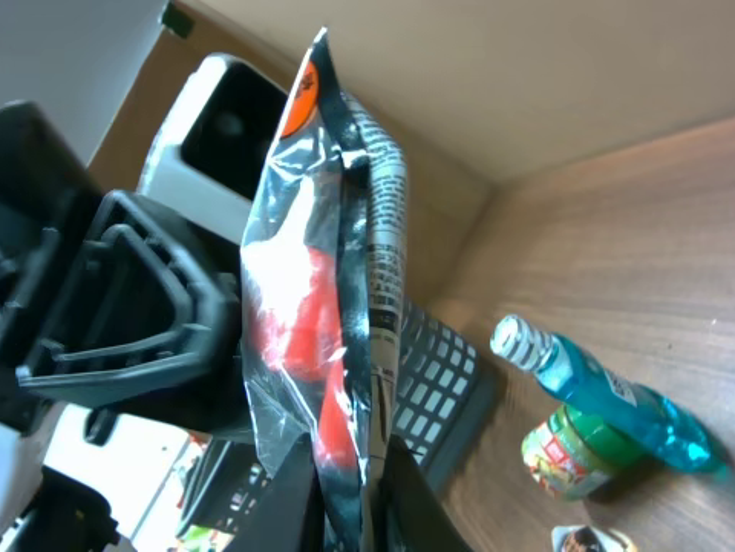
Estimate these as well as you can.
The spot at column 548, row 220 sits 78.8 centimetres from the camera.
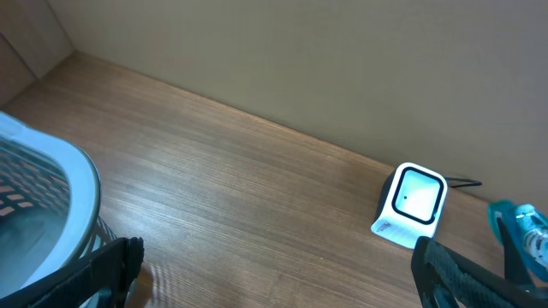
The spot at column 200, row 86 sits 61.2 centimetres from the camera.
